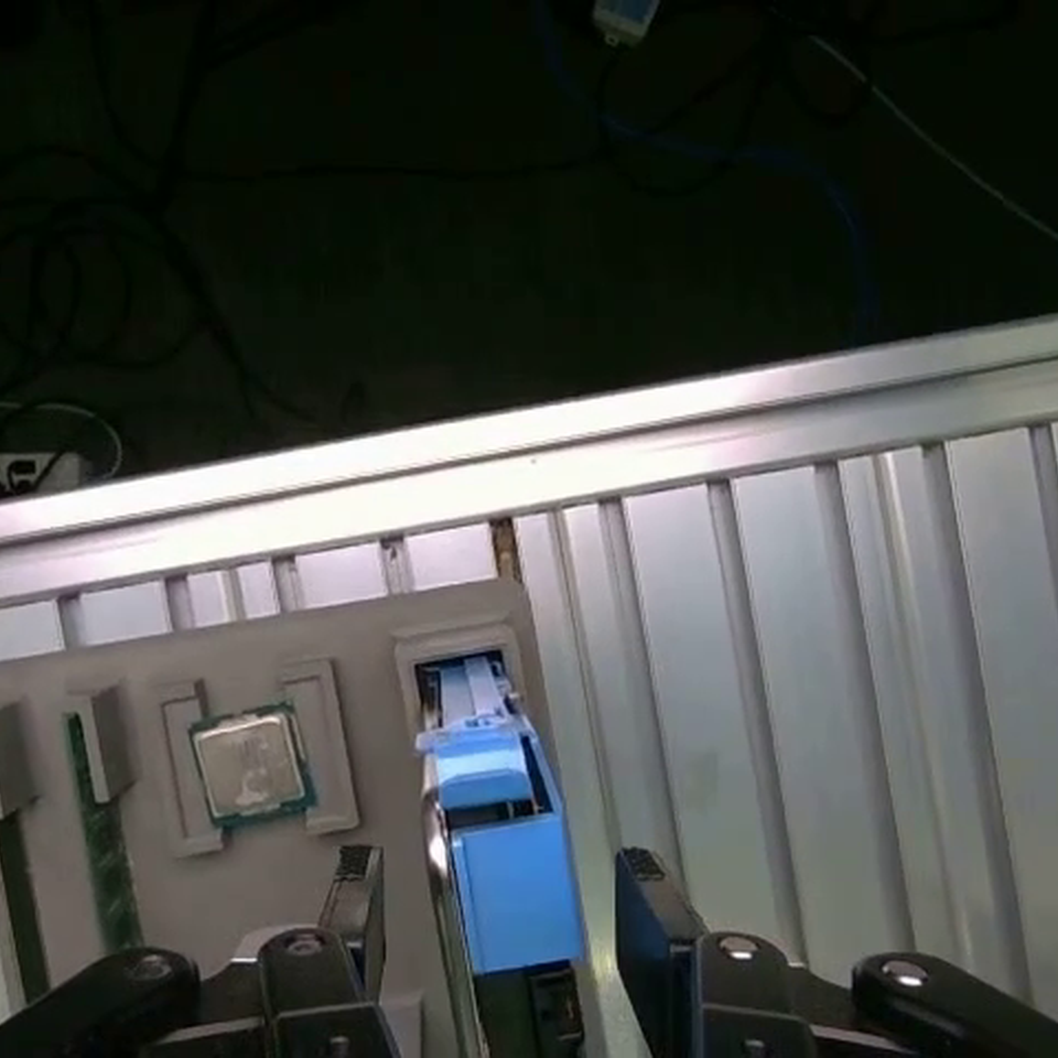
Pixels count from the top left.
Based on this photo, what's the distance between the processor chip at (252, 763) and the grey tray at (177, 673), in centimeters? It's about 4.2 centimeters.
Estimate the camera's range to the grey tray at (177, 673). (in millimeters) 306 millimeters.
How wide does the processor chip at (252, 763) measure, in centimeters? 3.7 centimeters or so.
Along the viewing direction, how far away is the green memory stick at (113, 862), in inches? 11.6 inches from the camera.
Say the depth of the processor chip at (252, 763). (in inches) Maybe 11.6 inches.
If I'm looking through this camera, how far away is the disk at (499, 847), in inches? I'd estimate 6.1 inches.
